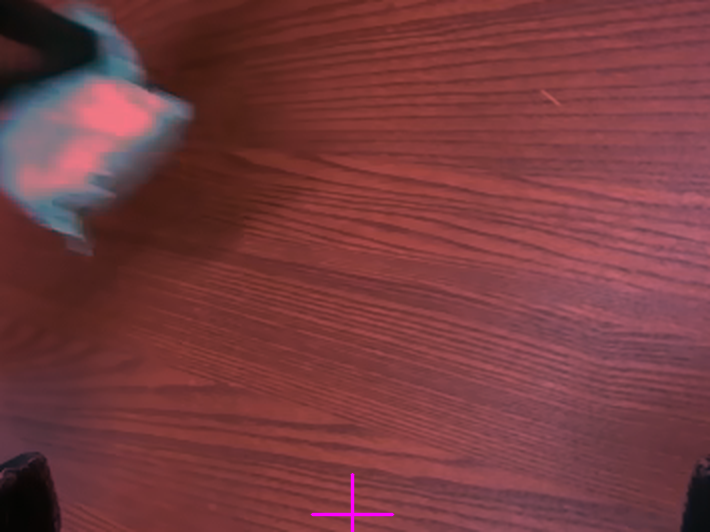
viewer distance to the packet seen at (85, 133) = 30.3 centimetres
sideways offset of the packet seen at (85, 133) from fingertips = 13.3 centimetres left
